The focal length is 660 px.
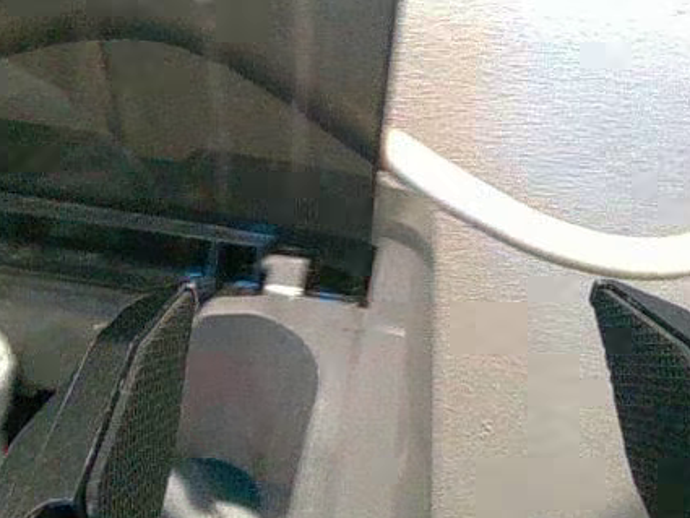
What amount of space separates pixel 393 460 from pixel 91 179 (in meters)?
0.19

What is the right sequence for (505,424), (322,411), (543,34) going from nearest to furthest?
(322,411) → (543,34) → (505,424)

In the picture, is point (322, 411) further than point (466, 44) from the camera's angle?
No

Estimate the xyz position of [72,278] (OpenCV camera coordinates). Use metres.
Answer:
(-0.124, 0.009, 0.297)

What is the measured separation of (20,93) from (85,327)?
0.11m

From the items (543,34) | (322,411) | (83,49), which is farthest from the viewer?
(543,34)

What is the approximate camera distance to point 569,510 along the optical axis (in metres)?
0.56

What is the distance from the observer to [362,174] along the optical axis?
0.27 meters

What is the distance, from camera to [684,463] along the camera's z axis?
8.6cm

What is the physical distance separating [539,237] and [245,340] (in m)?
0.12

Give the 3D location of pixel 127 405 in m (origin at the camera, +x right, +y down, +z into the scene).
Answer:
(-0.025, 0.017, 0.077)

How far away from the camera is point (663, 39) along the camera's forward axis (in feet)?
1.22

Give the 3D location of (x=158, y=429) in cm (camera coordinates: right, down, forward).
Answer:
(-2.5, 2.3, 8.8)

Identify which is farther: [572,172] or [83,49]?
[572,172]

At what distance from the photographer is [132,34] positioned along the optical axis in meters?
0.26

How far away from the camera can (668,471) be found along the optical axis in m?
0.09

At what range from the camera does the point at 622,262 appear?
10.47 inches

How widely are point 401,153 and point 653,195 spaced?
22.6 centimetres

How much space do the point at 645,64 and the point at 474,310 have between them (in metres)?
0.20

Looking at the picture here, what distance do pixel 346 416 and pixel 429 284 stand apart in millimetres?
93

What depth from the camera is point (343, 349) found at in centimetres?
24.9

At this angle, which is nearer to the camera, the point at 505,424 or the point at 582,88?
the point at 582,88

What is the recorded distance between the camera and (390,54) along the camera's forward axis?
243mm
